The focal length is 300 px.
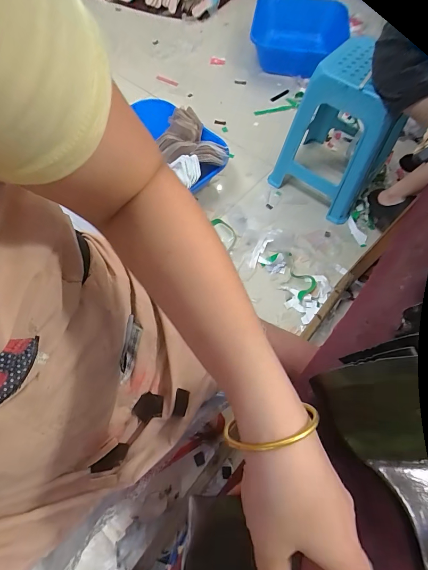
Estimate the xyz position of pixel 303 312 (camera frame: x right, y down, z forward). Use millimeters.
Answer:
(311, 95, 1055)

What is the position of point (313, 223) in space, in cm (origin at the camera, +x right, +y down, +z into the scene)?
(40.5, -25.1, 123.9)

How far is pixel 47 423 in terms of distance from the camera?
0.881 feet

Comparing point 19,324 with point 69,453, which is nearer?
point 19,324

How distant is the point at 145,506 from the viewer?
0.812 metres

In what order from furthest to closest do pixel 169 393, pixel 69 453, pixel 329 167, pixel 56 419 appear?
pixel 329 167
pixel 169 393
pixel 69 453
pixel 56 419

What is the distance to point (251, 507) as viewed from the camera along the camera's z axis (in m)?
0.165

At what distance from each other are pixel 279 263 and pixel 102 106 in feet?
3.397

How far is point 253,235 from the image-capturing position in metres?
1.164

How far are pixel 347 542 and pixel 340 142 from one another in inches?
61.48

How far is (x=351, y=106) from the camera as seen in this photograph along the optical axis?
975 millimetres

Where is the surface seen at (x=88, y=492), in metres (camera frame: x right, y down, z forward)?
(-0.137, 0.226, 0.330)

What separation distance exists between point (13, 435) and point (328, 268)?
109.8 centimetres

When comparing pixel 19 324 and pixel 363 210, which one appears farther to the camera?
pixel 363 210

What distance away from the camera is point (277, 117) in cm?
149.2

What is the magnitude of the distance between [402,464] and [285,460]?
14.5 centimetres

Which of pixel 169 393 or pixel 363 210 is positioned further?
pixel 363 210

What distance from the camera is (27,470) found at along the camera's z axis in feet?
0.906

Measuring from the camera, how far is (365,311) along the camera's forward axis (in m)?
0.349

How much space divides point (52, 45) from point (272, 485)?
219 mm

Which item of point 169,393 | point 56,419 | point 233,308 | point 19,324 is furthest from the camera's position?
point 169,393

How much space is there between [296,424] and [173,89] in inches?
69.40

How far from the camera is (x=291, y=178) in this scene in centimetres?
127.6
